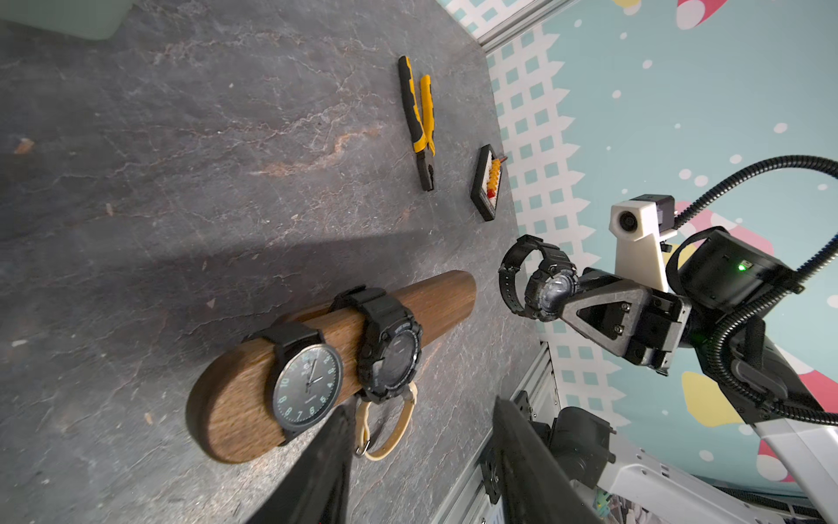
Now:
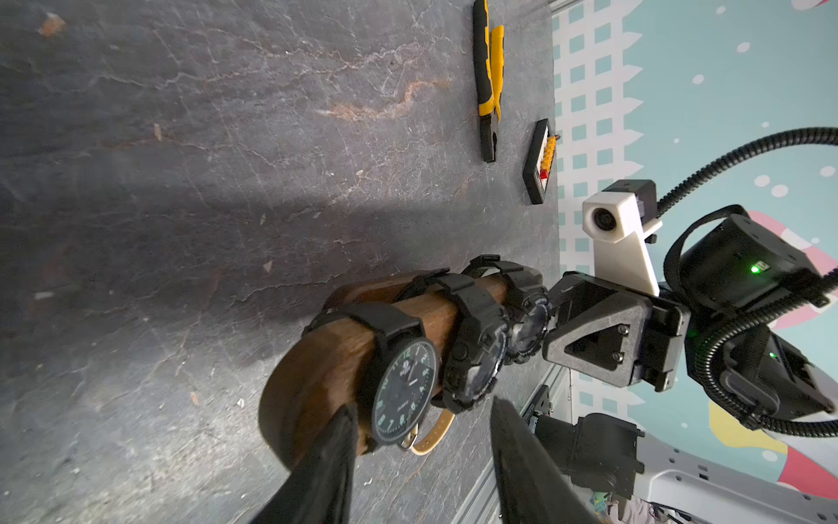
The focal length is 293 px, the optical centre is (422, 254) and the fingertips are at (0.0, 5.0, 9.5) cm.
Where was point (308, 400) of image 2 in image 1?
[217, 401]
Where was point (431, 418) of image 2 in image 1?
[389, 426]
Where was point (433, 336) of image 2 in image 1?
[339, 342]
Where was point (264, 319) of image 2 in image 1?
[210, 348]
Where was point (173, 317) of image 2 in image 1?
[127, 352]
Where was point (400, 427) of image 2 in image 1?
[310, 416]
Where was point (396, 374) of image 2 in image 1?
[297, 374]
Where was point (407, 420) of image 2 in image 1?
[318, 411]
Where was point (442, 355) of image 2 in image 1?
[355, 356]
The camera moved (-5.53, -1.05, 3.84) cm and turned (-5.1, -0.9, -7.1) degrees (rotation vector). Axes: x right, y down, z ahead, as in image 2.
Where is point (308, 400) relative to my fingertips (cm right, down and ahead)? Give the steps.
Same point in image 1: (217, 401)
Lens distortion: small
Without the rotation = (217, 401) rotated by (5.1, 0.9, 7.1) degrees = (217, 344)
Parallax in x = 217 − 308 = -91 px
Pixels from centre = 217 − 422 = -205 px
Depth = (focal length × move right − pixels from centre × move ahead) ÷ parallax = (293 × (-5.53) − (-205) × 3.84) ÷ (-91) = (-1620.29 − (-787.2)) ÷ (-91) = -833.09 ÷ (-91) = 9.2 cm
Right of the camera ≈ -3.6 cm
Down from the camera ≈ 4.3 cm
From the fingertips = (right, down, depth) − fingertips = (-3.6, 4.3, 9.2) − (0.0, 5.0, 9.5) = (-3.6, -0.7, -0.3) cm
Is that point where the fingertips would close? maybe
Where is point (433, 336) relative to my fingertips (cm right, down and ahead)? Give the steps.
Same point in image 1: (339, 342)
Lens distortion: small
Without the rotation = (339, 342) rotated by (5.1, 0.9, 7.1) degrees = (337, 304)
Parallax in x = 337 − 433 = -96 px
Pixels from centre = 337 − 422 = -85 px
Depth = (focal length × move right − pixels from centre × move ahead) ÷ parallax = (293 × (-5.53) − (-85) × 3.84) ÷ (-96) = (-1620.29 − (-326.4)) ÷ (-96) = -1293.89 ÷ (-96) = 13.5 cm
Right of the camera ≈ 0.5 cm
Down from the camera ≈ 3.5 cm
From the fingertips = (right, down, depth) − fingertips = (0.5, 3.5, 13.5) − (0.0, 5.0, 9.5) = (0.5, -1.5, 4.0) cm
Is that point where the fingertips would close? no
